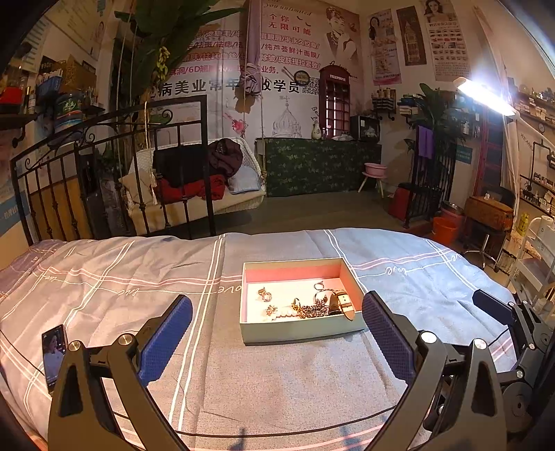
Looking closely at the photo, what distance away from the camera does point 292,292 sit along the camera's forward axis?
0.397 m

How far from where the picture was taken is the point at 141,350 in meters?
0.062

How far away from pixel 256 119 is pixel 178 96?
1.099m

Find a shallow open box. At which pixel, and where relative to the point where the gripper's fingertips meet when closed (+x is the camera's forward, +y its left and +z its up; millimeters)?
(298, 331), offset (156, -32, -108)

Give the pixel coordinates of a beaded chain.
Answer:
(312, 311)

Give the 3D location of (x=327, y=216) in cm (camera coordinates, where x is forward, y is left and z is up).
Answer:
(211.5, -51.1, 17.5)

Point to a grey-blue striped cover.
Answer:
(278, 389)

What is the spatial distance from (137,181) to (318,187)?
234.1cm

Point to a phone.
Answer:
(54, 354)

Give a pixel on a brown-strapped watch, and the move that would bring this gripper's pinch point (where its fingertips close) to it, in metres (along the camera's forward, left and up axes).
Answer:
(343, 303), offset (0.163, -0.099, -0.067)

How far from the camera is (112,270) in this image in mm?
438

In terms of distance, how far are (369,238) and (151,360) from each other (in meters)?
0.610

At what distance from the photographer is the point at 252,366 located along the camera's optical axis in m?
0.252

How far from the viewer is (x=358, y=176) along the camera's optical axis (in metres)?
2.963

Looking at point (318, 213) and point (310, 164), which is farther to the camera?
point (310, 164)

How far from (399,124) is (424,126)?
130.0 centimetres

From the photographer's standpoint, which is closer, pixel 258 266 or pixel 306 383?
pixel 306 383

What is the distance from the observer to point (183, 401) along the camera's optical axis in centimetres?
18.8

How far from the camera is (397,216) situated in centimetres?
201.7

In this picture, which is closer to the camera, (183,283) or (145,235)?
(183,283)

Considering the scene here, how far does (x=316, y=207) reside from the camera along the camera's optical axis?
234.8 centimetres

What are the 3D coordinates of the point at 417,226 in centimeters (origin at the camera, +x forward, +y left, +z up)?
(185.6, -144.7, 8.2)
